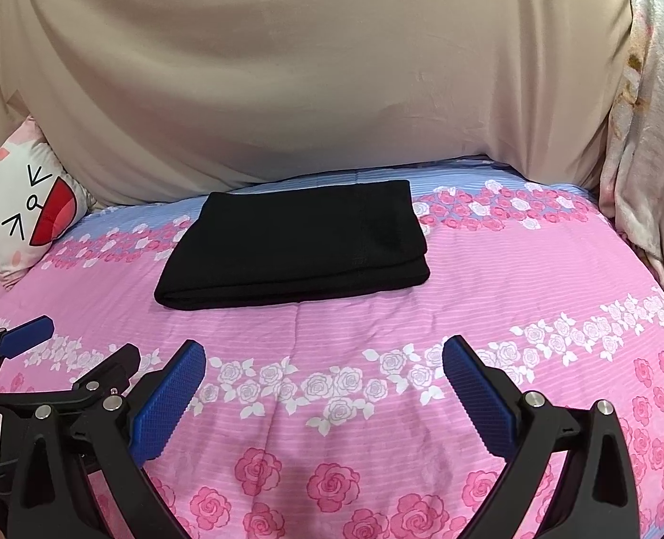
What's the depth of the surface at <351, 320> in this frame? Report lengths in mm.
262 mm

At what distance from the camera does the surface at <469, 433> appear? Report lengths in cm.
16.4 cm

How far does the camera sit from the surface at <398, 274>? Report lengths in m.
0.266 m

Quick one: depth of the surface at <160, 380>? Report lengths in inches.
3.1 in

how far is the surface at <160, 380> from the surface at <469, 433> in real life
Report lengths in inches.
7.5 in

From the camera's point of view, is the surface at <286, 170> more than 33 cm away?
yes

